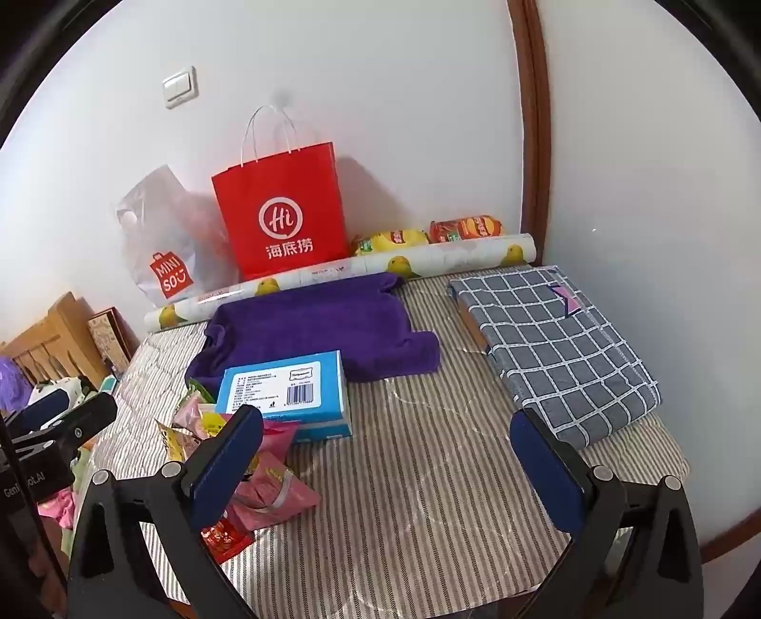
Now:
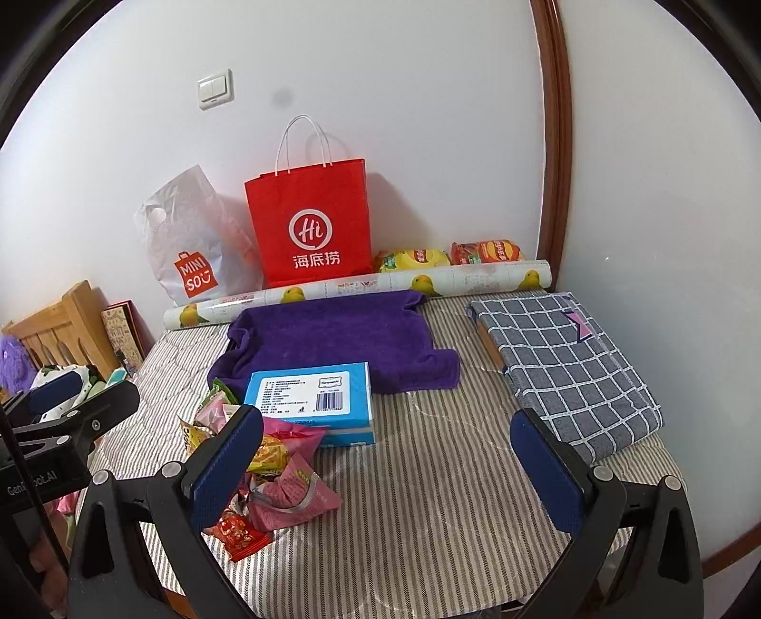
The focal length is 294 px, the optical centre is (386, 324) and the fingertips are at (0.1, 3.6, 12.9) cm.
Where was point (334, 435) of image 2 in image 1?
[308, 429]
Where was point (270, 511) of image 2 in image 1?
[248, 511]
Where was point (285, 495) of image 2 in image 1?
[258, 494]
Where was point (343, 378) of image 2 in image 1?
[314, 369]
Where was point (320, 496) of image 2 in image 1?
[295, 494]
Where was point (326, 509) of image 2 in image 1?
[303, 507]
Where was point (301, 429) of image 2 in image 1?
[272, 425]
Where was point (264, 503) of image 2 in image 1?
[241, 503]
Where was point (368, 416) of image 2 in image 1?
[340, 407]
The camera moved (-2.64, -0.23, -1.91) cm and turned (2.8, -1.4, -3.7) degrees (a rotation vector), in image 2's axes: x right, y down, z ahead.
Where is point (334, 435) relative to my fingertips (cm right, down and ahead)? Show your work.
Same point in image 1: (308, 429)
Lens distortion: too large to triangulate
Estimated depth ≈ 31.3 cm
Right of the camera ≈ -5.9 cm
Down from the camera ≈ 12.6 cm
Offset = (right, down, depth) - fingertips = (-5.9, 12.6, 31.3) - (0.1, 3.6, 12.9) = (-6.0, 9.0, 18.4) cm
Between the fingers? no
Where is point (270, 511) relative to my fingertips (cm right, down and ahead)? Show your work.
Same point in image 1: (248, 511)
Lens distortion: too large to triangulate
Estimated depth ≈ 23.6 cm
Right of the camera ≈ -11.8 cm
Down from the camera ≈ 19.0 cm
Offset = (right, down, depth) - fingertips = (-11.8, 19.0, 23.6) - (0.1, 3.6, 12.9) = (-11.9, 15.4, 10.7) cm
Between the fingers? no
